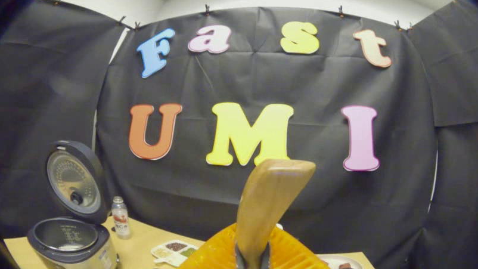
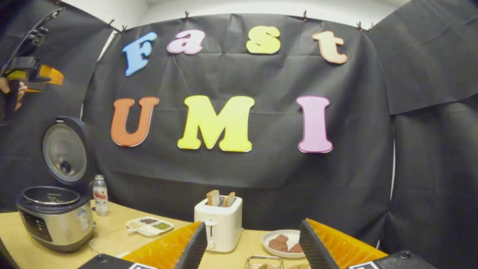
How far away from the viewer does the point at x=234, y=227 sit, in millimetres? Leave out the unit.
546
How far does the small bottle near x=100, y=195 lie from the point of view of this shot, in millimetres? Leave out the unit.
619
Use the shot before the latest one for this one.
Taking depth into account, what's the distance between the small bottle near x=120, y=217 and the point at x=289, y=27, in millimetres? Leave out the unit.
1273
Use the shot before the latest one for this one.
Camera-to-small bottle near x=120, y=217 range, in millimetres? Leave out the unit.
564
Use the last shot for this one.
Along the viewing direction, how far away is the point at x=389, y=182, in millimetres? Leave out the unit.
728
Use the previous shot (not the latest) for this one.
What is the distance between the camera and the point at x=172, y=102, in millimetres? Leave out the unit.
915
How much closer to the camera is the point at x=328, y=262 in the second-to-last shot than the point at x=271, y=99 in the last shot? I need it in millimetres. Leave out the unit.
476
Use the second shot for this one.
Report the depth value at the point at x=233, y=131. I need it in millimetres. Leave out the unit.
931
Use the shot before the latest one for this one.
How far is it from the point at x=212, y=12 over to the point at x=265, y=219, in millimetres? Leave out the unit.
1310
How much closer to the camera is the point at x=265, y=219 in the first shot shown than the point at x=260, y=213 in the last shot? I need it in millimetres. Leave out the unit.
740
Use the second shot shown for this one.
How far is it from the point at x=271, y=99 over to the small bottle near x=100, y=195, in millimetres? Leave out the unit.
939
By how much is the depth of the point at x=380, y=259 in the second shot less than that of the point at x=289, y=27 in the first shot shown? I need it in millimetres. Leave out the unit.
817
